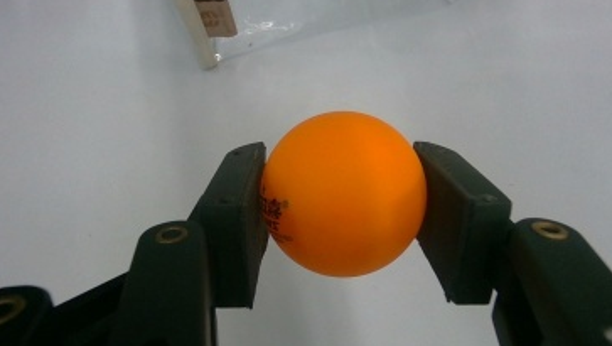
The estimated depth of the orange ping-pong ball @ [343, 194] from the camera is 0.084 metres.
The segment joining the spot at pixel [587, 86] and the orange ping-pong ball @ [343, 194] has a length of 0.229 metres.
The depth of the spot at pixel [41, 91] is 0.254 metres.
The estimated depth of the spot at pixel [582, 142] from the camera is 0.220 metres.
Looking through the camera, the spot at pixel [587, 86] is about 0.227 metres away.
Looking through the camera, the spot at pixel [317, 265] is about 0.091 metres away.
